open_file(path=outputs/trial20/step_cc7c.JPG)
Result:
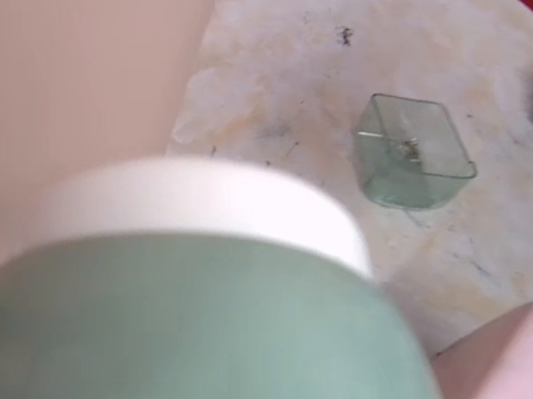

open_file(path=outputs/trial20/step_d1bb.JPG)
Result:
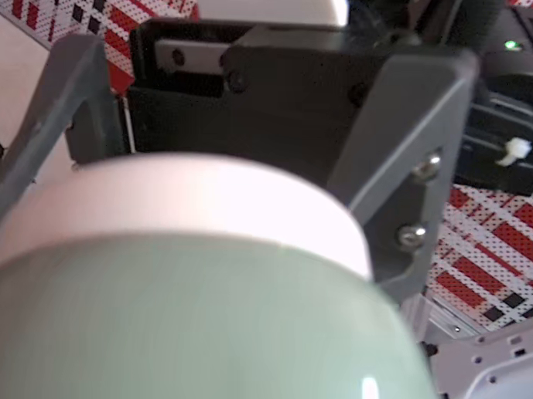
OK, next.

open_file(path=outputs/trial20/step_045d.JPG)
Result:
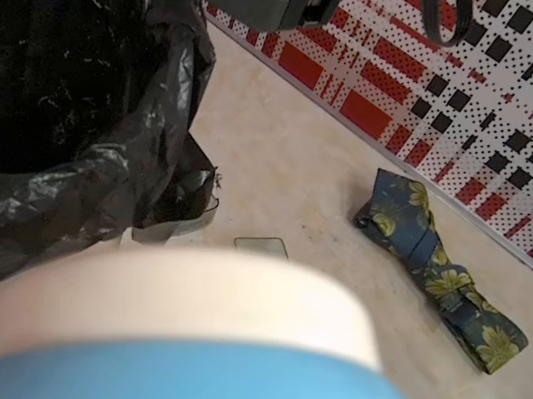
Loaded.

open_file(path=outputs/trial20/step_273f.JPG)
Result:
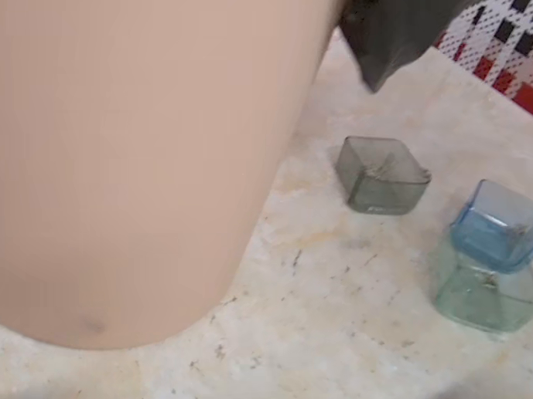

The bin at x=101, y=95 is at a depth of 17.1 centimetres.
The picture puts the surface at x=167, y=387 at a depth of 26.5 centimetres.
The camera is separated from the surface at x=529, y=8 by 70.3 centimetres.
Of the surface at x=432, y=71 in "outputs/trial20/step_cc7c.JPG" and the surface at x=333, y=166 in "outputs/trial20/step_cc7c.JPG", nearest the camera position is the surface at x=333, y=166 in "outputs/trial20/step_cc7c.JPG".
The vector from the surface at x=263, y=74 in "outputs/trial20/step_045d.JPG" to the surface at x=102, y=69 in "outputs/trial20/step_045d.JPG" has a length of 42.9 centimetres.
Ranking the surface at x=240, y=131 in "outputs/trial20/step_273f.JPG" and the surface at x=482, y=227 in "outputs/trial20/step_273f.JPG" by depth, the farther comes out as the surface at x=482, y=227 in "outputs/trial20/step_273f.JPG".
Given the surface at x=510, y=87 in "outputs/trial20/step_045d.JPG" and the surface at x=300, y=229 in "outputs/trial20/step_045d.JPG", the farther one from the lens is the surface at x=510, y=87 in "outputs/trial20/step_045d.JPG".
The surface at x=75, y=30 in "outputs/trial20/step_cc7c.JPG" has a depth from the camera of 12.3 centimetres.
